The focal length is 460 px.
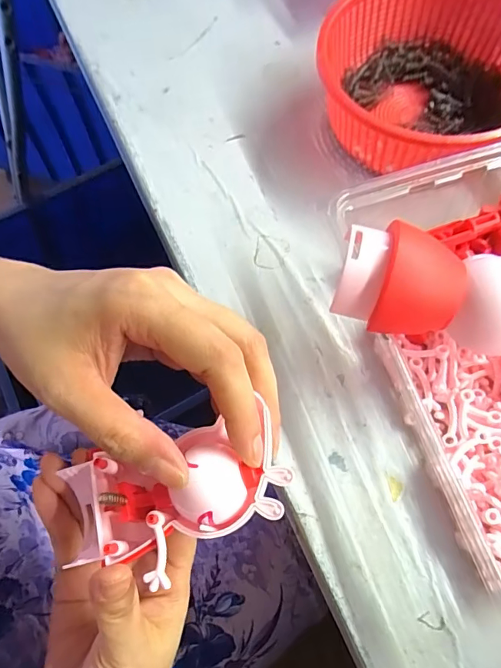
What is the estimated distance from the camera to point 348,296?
209mm

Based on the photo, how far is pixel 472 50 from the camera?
0.352m

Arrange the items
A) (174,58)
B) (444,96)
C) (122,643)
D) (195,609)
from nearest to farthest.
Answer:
(122,643) → (195,609) → (444,96) → (174,58)

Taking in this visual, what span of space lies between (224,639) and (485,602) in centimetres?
16.4

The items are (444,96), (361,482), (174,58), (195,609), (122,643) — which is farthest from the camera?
(174,58)

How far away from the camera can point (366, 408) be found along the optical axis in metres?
0.244

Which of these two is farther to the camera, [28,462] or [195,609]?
[28,462]

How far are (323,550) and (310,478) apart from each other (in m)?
0.036

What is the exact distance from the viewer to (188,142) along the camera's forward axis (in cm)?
33.7

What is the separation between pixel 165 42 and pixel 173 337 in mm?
299

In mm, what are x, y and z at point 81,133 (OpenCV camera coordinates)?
(-391, -441, 1170)

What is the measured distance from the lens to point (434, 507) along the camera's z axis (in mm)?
218

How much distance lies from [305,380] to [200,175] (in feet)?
0.514

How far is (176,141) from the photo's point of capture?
1.114 ft

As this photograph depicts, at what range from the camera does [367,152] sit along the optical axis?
30.4 cm

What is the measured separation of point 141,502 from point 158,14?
372 mm

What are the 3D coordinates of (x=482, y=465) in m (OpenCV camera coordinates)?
(0.112, 0.065, 0.213)

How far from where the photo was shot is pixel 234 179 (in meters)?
0.322

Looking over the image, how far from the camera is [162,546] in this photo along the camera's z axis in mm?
173

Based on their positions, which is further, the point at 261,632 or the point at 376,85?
the point at 376,85

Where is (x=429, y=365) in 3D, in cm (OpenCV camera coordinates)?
(9.6, 2.0, 24.7)

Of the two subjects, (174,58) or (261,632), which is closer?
(261,632)

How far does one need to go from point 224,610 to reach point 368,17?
392 mm
